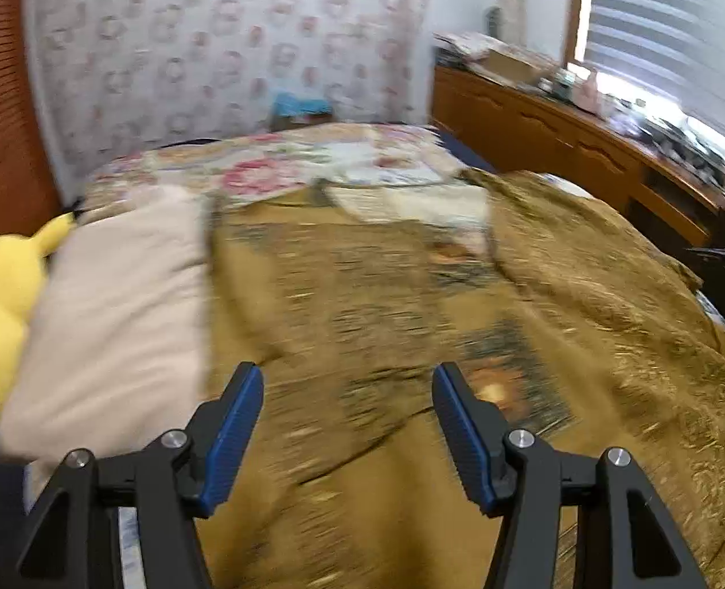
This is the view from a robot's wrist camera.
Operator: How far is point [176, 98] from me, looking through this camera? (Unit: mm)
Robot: 1492 millimeters
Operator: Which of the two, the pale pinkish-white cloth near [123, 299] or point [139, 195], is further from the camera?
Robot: Point [139, 195]
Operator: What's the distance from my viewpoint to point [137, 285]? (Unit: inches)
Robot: 8.5 inches
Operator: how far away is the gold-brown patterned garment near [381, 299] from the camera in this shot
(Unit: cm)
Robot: 25.7 centimeters
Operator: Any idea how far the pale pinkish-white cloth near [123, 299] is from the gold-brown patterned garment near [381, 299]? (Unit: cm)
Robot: 18.6 centimeters
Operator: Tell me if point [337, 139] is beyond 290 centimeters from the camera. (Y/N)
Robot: N
